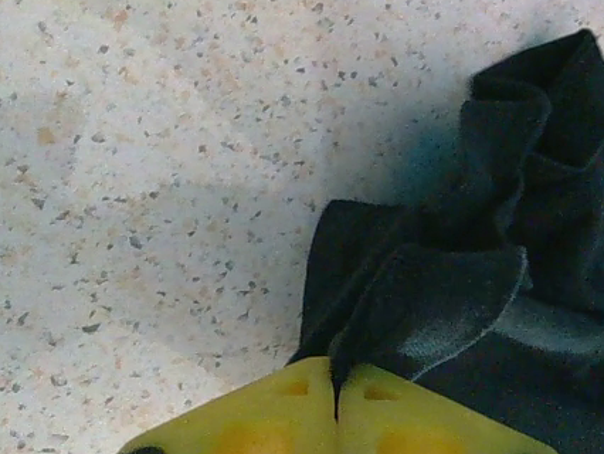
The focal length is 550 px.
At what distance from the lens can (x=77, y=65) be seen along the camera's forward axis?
14.2 cm

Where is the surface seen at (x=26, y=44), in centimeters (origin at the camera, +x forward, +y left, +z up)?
(13.7, 6.8, 4.5)

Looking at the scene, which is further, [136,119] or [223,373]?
[223,373]

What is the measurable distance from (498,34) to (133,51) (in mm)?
135

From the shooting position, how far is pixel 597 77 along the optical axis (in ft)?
0.638

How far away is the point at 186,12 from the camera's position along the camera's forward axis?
5.99 inches

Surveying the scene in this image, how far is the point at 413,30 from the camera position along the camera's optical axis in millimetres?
186

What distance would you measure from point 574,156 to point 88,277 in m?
0.167

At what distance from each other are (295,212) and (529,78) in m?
0.104

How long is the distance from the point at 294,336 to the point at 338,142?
2.55 inches

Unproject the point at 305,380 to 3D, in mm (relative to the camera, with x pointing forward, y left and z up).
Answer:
(83, -1, -23)

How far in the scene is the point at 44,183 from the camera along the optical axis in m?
0.144

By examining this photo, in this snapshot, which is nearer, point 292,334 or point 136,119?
point 136,119

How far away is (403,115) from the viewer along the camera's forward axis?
0.621ft

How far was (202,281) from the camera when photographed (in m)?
0.166

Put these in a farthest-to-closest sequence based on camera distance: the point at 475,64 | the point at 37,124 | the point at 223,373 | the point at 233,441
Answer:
the point at 475,64 > the point at 223,373 > the point at 37,124 > the point at 233,441

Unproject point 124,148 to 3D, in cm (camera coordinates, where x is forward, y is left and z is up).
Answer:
(15.1, 4.8, 2.1)

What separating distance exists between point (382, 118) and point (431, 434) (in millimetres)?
131

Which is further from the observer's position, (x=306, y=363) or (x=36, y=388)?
(x=36, y=388)

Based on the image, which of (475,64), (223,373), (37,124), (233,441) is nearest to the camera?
(233,441)

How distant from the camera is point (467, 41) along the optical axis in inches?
7.75

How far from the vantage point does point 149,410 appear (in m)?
0.165

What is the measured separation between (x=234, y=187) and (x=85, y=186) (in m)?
0.041
